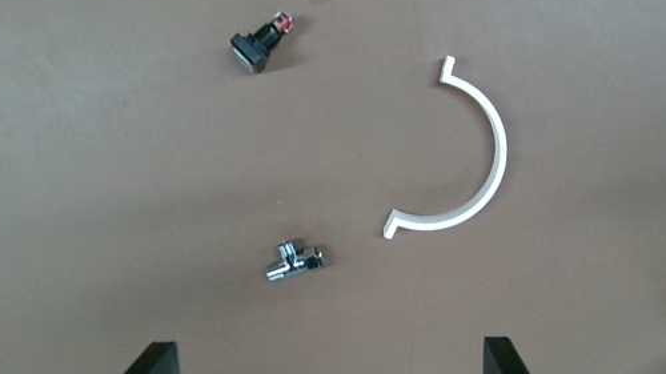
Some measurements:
### How far forward must the end effector still travel before its fingertips come level with the white curved strip?
36.4 cm

### Give me the side offset to the white curved strip, measured from the fingertips.
4.3 cm to the right

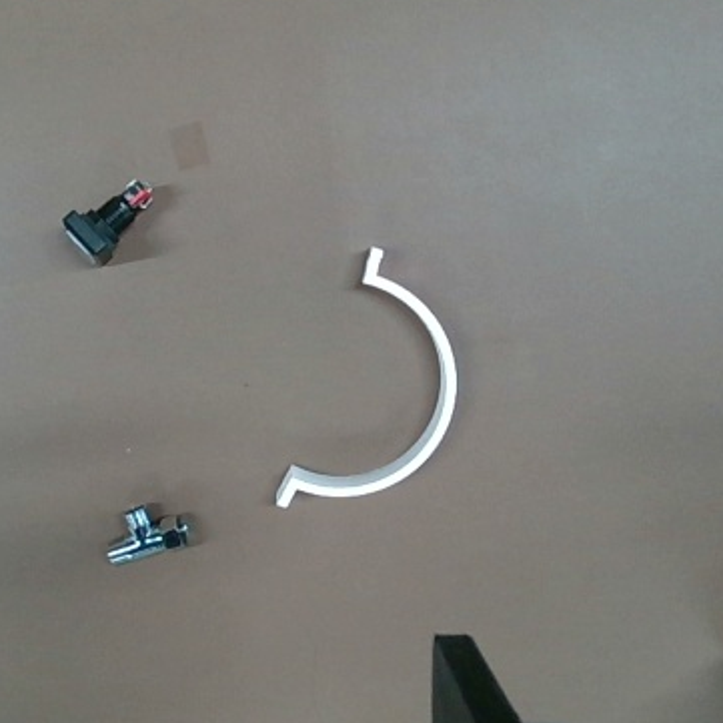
### How far forward must the end effector still travel before its fingertips come level with the white curved strip?
38.6 cm

### Give me the side offset to the white curved strip, measured from the fingertips.
6.7 cm to the right

